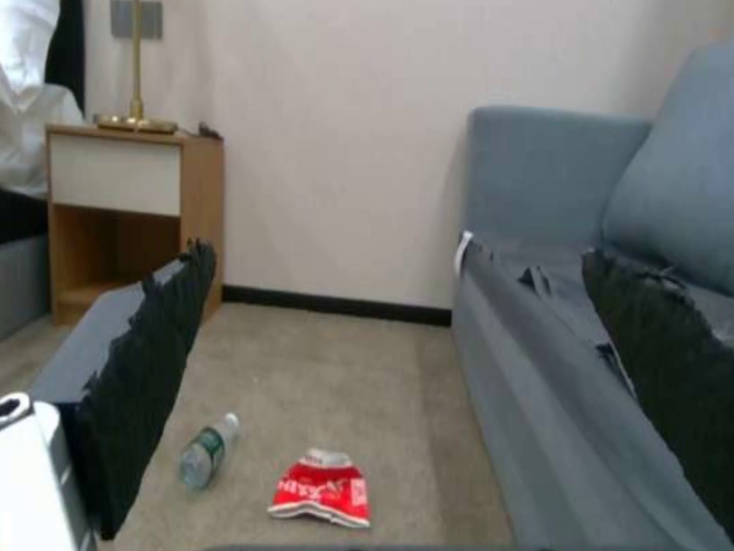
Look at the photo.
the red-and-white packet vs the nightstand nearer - the red-and-white packet
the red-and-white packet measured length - 154 millimetres
